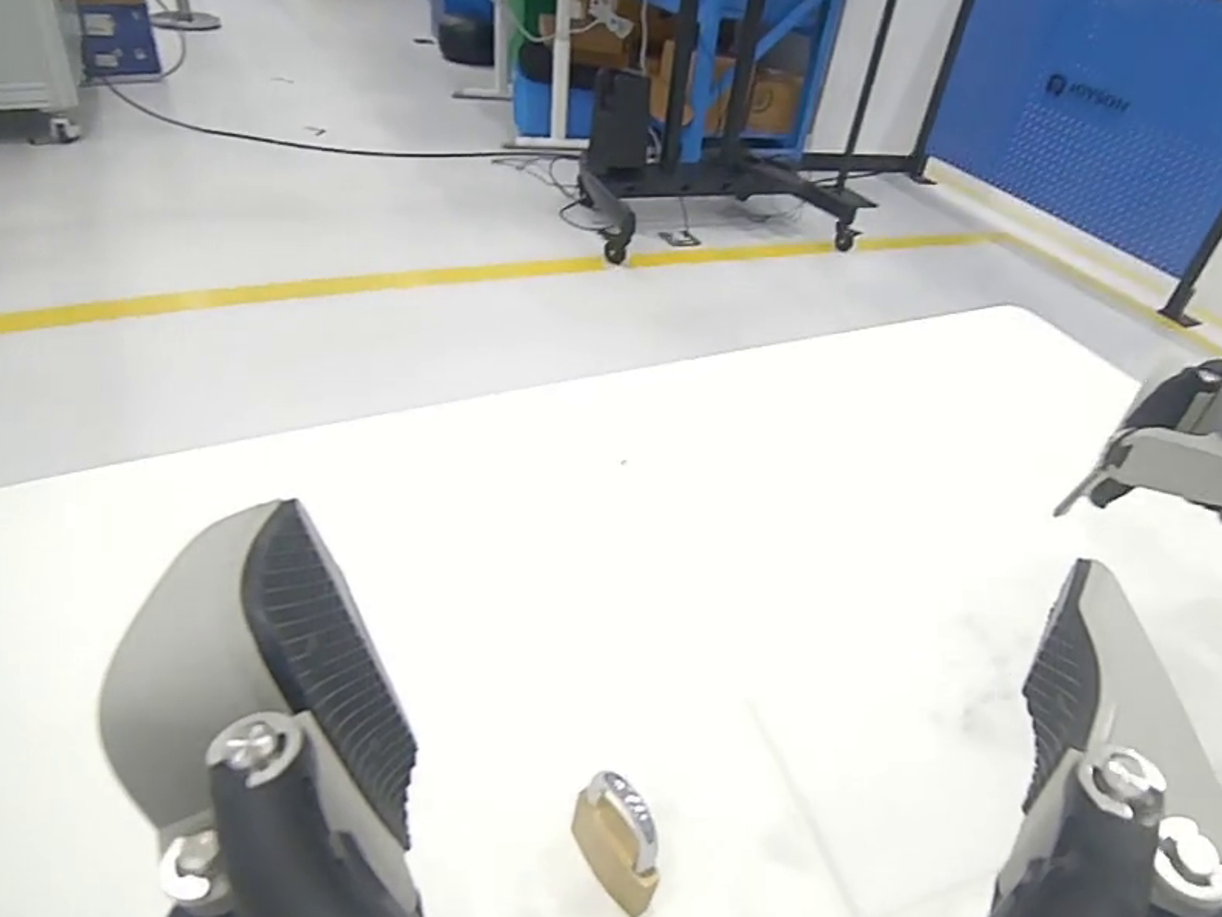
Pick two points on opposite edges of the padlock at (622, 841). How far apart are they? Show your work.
Real size ≈ 4.5 cm
Edge pixels: (585, 786), (655, 891)
Apparent size = √((655 − 585)² + (891 − 786)²) = 126 px
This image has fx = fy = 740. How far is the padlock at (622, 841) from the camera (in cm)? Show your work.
Distance from the camera = focal length × real size ÷ apparent size = 740 × 4.5 ÷ 126 = 26.4 cm
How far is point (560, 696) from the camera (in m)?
0.345
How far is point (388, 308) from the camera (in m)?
1.891
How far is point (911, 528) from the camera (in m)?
0.490
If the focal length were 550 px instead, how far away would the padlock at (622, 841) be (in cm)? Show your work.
Distance from the camera = focal length × real size ÷ apparent size = 550 × 4.5 ÷ 126 = 19.6 cm
